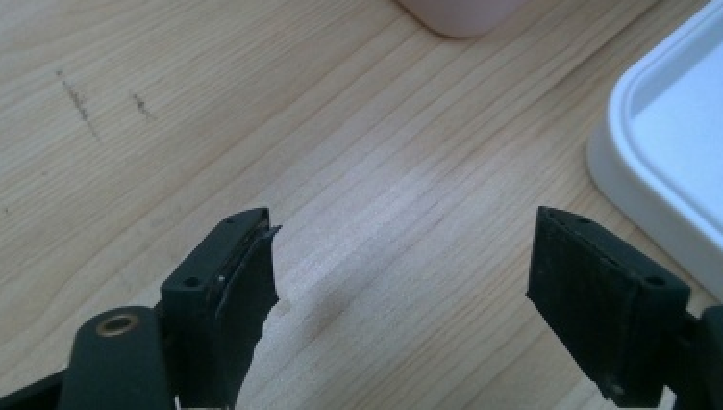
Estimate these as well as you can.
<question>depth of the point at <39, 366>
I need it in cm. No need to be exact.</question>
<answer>14 cm.</answer>
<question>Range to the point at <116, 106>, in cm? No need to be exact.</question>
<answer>17 cm.</answer>
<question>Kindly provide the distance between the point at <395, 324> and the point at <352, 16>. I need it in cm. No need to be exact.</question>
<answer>13 cm.</answer>
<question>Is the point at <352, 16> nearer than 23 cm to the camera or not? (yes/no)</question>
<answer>Yes.</answer>
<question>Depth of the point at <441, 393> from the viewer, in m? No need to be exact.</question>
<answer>0.13 m.</answer>
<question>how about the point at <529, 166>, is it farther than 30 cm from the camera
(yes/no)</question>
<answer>No.</answer>
